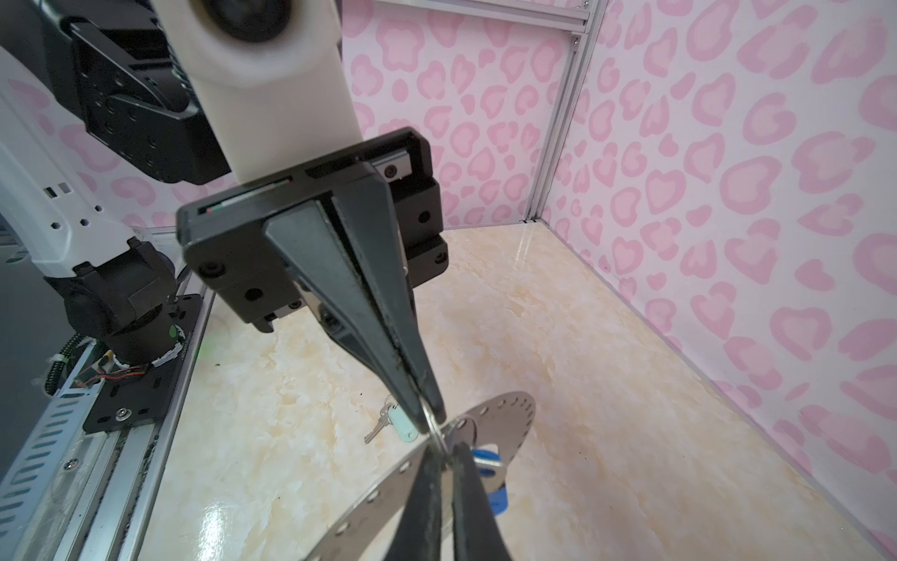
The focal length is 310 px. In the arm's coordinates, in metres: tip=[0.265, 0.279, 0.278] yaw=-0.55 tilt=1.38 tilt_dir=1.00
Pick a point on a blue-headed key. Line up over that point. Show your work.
Blue-headed key: at (489, 465)
Going straight down, the gripper lands at: (447, 461)
Gap right in the picture ≈ 0.019 m
Gap up in the picture ≈ 0.011 m
Picture right, in the arm's axes = (cos(yaw), sin(yaw)) = (cos(-0.55), sin(-0.55)) = (0.853, -0.523)
Picture up, in the arm's axes = (-sin(yaw), cos(yaw)) = (0.523, 0.853)
Move = gap right × picture right + gap up × picture up = 0.019 × (0.853, -0.523) + 0.011 × (0.523, 0.853) = (0.022, -0.001) m
Target = tip + move = (0.265, 0.279) + (0.022, -0.001) = (0.287, 0.278) m
Distance to move = √(0.022² + (-0.001)²) = 0.022 m
Already lined up (within 0.02 m)? 0.022 ≥ 0.02, so no
